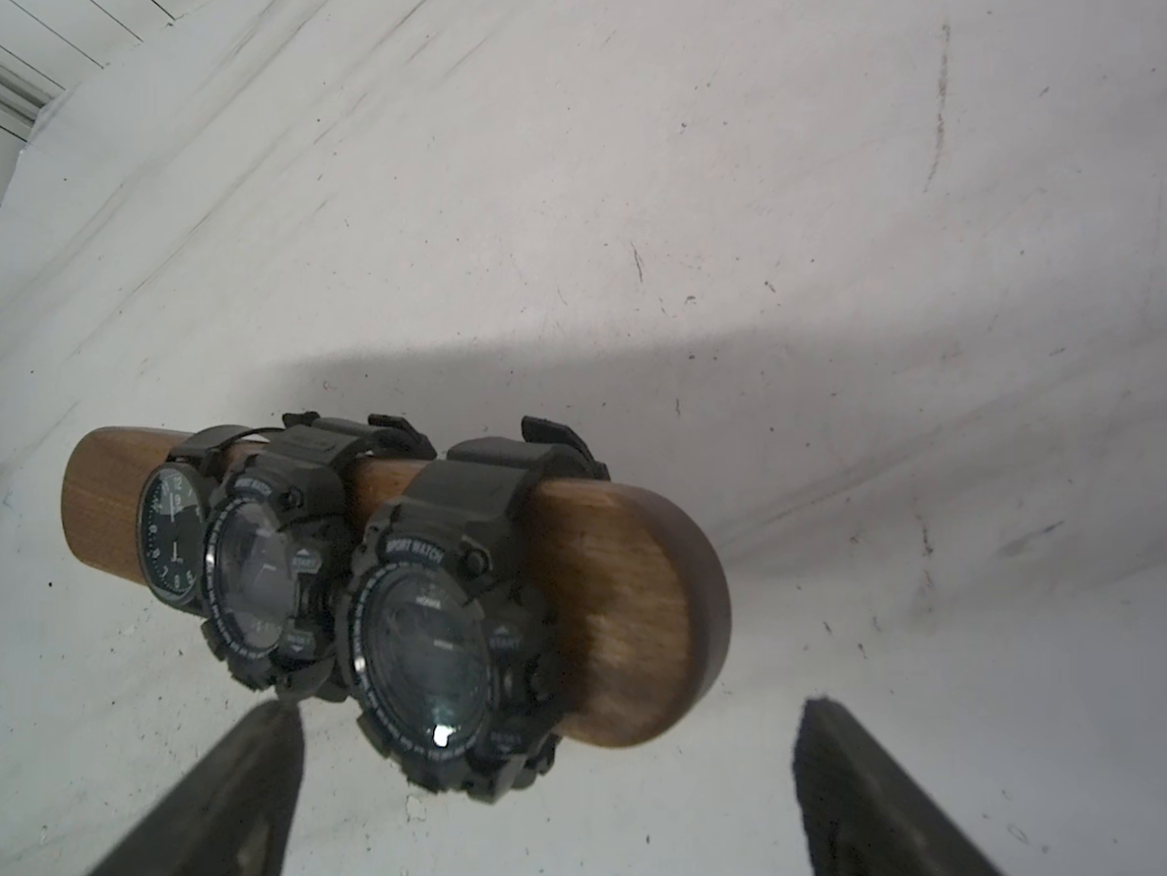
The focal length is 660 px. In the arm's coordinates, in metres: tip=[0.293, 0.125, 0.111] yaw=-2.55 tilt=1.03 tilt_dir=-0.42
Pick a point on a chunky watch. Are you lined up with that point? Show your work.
Chunky watch: at (281, 539)
Where the gripper would land if it went straight down: (612, 726)
Offset right in the image ≈ -0.080 m
Offset up in the image ≈ 0.031 m
Image right, in the arm's axes = (cos(yaw), sin(yaw)) = (cos(-2.55), sin(-2.55)) = (-0.830, -0.558)
Image up, in the arm's axes = (-sin(yaw), cos(yaw)) = (0.558, -0.830)
Move = offset right × image right + offset up × image up = -0.080 × (-0.830, -0.558) + 0.031 × (0.558, -0.830) = (0.084, 0.019) m
Target = tip + move = (0.293, 0.125) + (0.084, 0.019) = (0.377, 0.144) m
Length of the move = √(0.084² + 0.019²) = 0.086 m
Lined up (within 0.02 m)? 0.086 ≥ 0.02, so no
